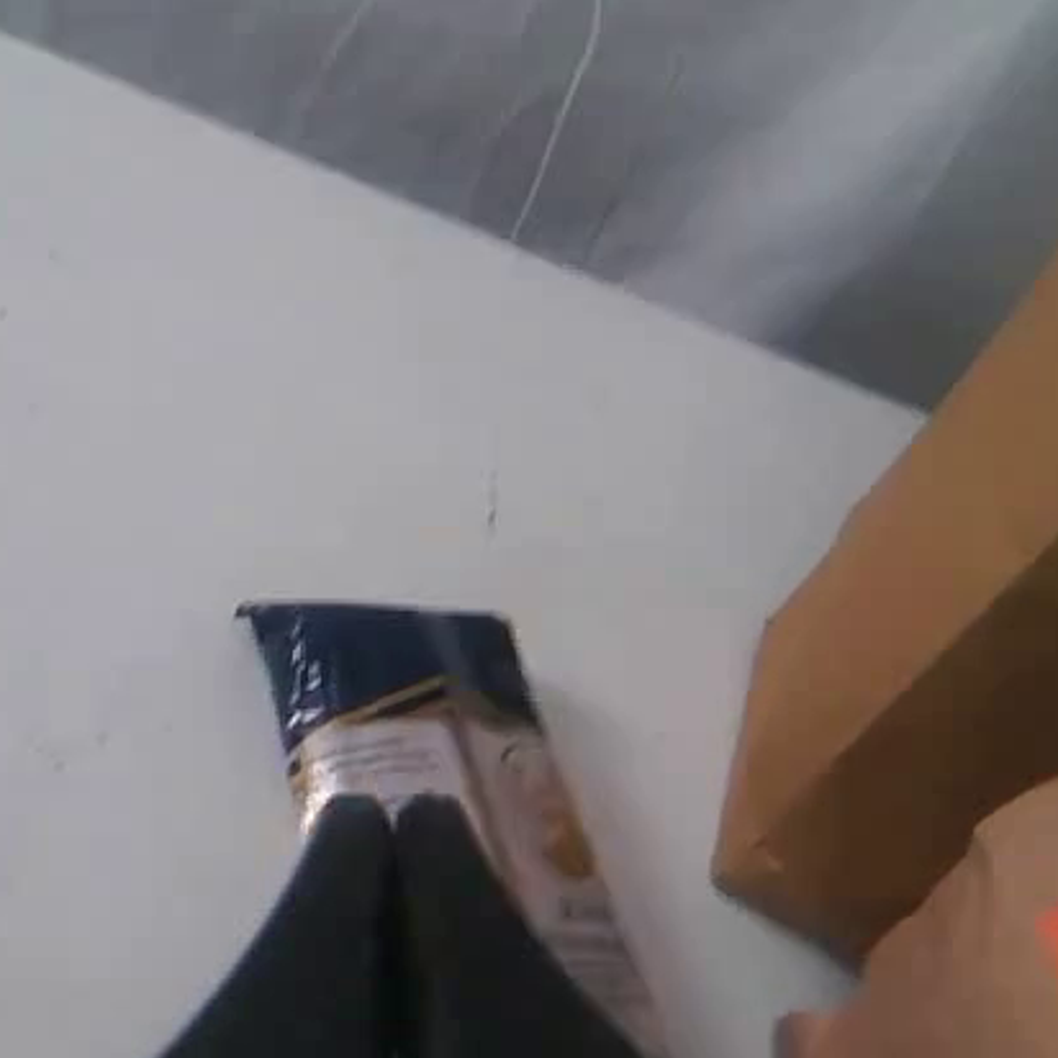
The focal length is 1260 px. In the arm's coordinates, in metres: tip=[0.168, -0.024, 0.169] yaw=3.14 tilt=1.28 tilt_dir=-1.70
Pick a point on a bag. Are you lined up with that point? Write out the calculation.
Bag: pixel (989, 633)
Where the gripper would land if lowered straight down: below the image
Offset right in the image ~ 0.193 m
Offset up in the image ~ 0.170 m
Image right, in the arm's axes = (cos(yaw), sin(yaw)) = (cos(3.14), sin(3.14)) = (-1.000, 0.002)
Image up, in the arm's axes = (-sin(yaw), cos(yaw)) = (-0.002, -1.000)
Move = offset right * image right + offset up * image up = 0.193 * (-1.000, 0.002) + 0.170 * (-0.002, -1.000) = (-0.193, -0.170) m
Goal = tip + move = (0.168, -0.024) + (-0.193, -0.170) = (-0.025, -0.194) m
Distance to move = sqrt((-0.193)**2 + (-0.170)**2) = 0.257 m
Lined up (within 0.02 m)? 0.257 >= 0.02, so no
